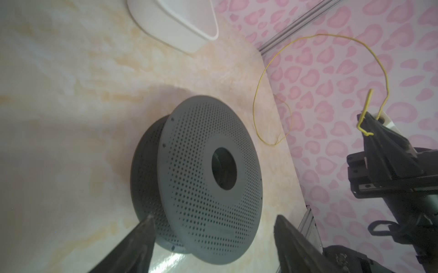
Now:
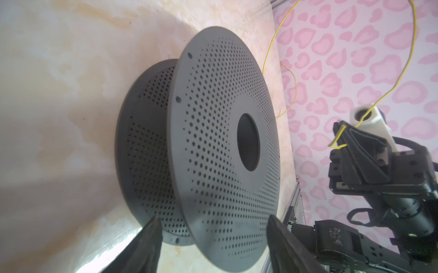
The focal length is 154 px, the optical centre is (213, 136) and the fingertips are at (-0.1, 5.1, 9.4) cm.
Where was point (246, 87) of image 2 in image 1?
[219, 129]
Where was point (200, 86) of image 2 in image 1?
[179, 135]
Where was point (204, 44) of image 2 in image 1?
[183, 109]
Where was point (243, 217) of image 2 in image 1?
[219, 224]
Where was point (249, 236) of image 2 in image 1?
[228, 239]
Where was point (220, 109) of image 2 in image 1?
[195, 147]
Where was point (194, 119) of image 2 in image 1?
[174, 155]
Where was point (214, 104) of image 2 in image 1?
[190, 145]
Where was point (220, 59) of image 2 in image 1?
[195, 116]
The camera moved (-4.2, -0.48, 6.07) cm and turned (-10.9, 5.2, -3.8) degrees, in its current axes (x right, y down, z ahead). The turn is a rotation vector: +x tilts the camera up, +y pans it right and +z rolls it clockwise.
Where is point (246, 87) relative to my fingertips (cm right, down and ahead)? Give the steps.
Same point in image 1: (219, 129)
Lens distortion: small
With the camera's turn undone = (219, 129) rotated by (10.9, -5.2, 3.8) degrees = (206, 99)
Shift in x = 206 - 246 = -40 px
Pixels from centre = 206 - 213 = -7 px
Depth = (focal length * move right - pixels from centre * move ahead) / shift = (154 * (-4.2) - (-7) * 6.07) / (-40) = (-646.8 - (-42.49)) / (-40) = -604.31 / (-40) = 15.1 cm
Right of the camera ≈ 3.2 cm
Down from the camera ≈ -4.5 cm
Offset = (right, down, depth) - fingertips = (3.2, -4.5, 15.1) - (-0.1, 5.1, 9.4) = (3.3, -9.6, 5.7) cm
Is that point where the fingertips would close? no
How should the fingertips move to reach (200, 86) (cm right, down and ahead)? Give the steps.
Same point in image 1: (179, 135)
Lens distortion: small
With the camera's turn undone = (179, 135) rotated by (10.9, -5.2, 3.8) degrees = (164, 102)
Shift in x = 164 - 200 = -36 px
Pixels from centre = 164 - 213 = -49 px
Depth = (focal length * move right - pixels from centre * move ahead) / shift = (154 * (-4.2) - (-49) * 6.07) / (-36) = (-646.8 - (-297.43)) / (-36) = -349.37 / (-36) = 9.7 cm
Right of the camera ≈ -0.8 cm
Down from the camera ≈ -3.0 cm
Offset = (right, down, depth) - fingertips = (-0.8, -3.0, 9.7) - (-0.1, 5.1, 9.4) = (-0.7, -8.1, 0.3) cm
Is that point where the fingertips would close? no
